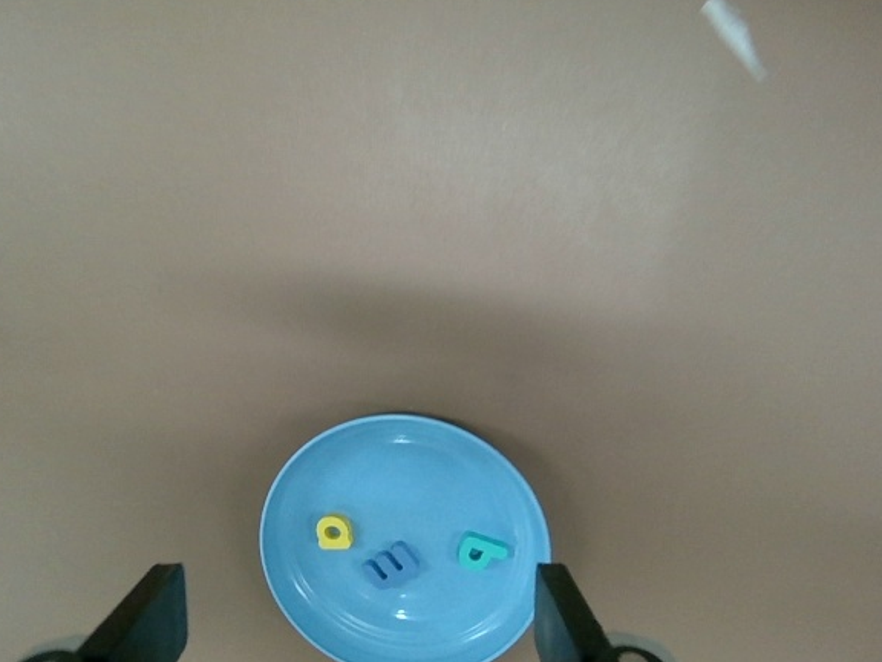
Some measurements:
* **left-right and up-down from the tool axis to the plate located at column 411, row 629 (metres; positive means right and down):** +0.018, +0.165
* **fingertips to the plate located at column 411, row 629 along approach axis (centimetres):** 25.6
